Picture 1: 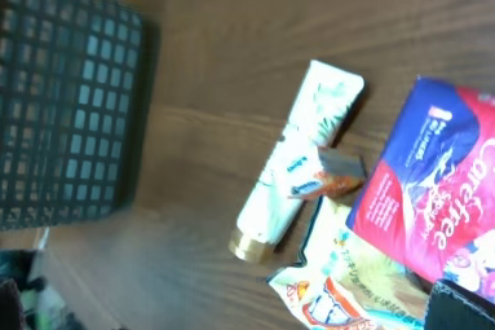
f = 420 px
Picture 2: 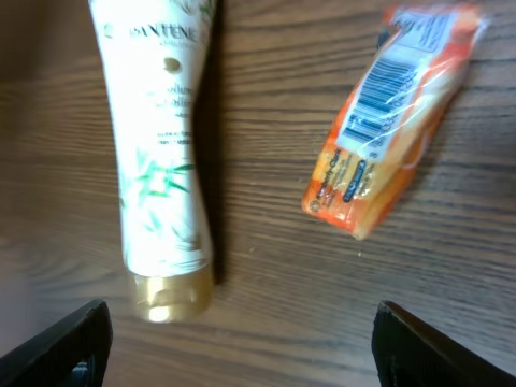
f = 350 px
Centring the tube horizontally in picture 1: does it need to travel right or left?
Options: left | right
left
